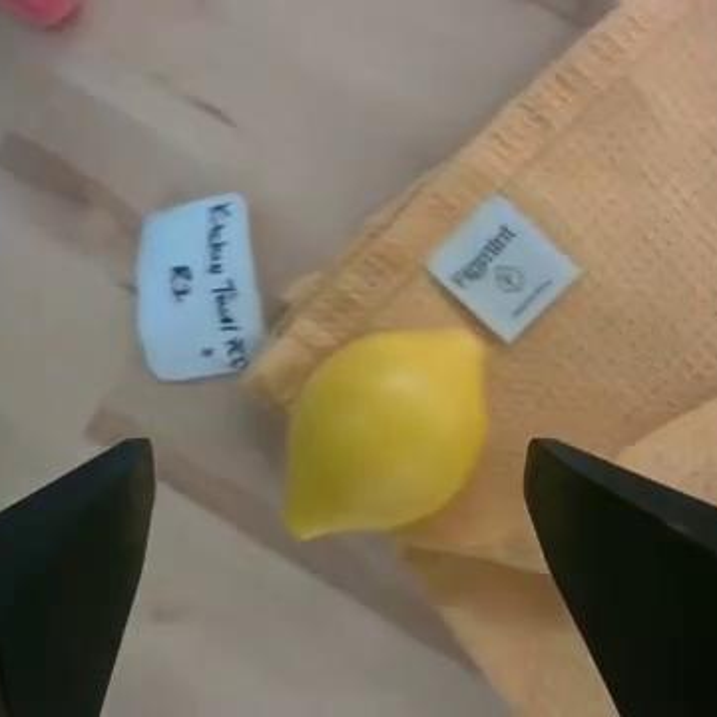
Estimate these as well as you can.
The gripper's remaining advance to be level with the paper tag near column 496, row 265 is 7 cm.
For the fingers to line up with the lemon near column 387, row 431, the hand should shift 1 cm to the right.
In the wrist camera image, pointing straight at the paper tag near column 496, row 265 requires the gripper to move up.
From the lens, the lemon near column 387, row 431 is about 14 cm away.
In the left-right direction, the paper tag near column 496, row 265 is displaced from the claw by 4 cm to the right.
